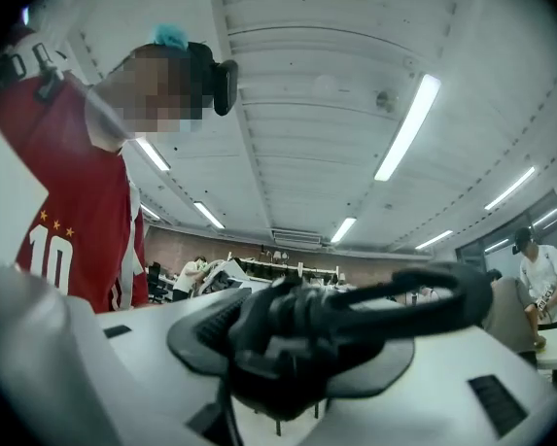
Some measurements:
How far away does the point at column 342, row 114 sit from the point where this was shot, in m?
Answer: 1.23 m
What is the distance between the camera and the point at column 318, row 219, in m?
Answer: 3.32 m
How far back from the point at column 223, row 120 is the point at column 286, row 170 along the optical axis, in m?
Answer: 0.62 m
Is it the case that the point at column 312, row 274 lies farther from the camera than the point at column 170, row 181? Reply YES or NO.
Answer: YES
Can you estimate how far the point at column 312, row 274 is from the point at column 342, row 114, in m?
Answer: 3.52 m
I'm wondering how far the point at column 350, row 115 is from the point at column 170, row 181. (in m)
Answer: 3.60 m
Checking: how far is the point at column 350, row 115 from my camera right now, in m?
Answer: 1.22 m
how far apart the point at column 318, row 219 and the point at column 223, row 120
(in m)
Answer: 2.67 m
